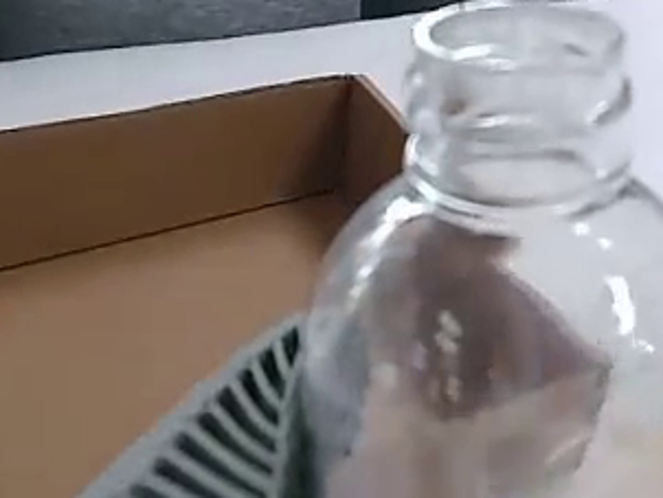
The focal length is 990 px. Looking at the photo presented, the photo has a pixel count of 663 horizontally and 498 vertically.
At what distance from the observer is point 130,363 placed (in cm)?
36.0

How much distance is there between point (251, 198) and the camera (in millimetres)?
411

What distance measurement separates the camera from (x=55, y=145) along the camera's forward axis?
0.375 meters

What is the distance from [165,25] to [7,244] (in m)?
0.181

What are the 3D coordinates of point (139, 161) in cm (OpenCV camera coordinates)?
(-7.1, -3.3, 38.5)

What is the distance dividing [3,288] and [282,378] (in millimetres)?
296

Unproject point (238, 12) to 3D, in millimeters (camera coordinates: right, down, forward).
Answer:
(-49, -126, 530)

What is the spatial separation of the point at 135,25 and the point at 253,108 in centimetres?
16.2

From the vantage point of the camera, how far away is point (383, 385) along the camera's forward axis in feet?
0.343

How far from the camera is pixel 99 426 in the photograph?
13.38 inches

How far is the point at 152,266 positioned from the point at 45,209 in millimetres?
44

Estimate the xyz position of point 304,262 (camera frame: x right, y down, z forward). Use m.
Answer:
(-0.011, 0.005, 0.397)

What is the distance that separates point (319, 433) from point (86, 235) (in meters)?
0.303

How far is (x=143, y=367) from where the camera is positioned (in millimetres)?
358

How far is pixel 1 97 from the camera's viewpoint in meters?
0.498

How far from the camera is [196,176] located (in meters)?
0.396

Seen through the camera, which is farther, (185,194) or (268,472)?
(185,194)

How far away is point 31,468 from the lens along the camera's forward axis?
1.069 feet
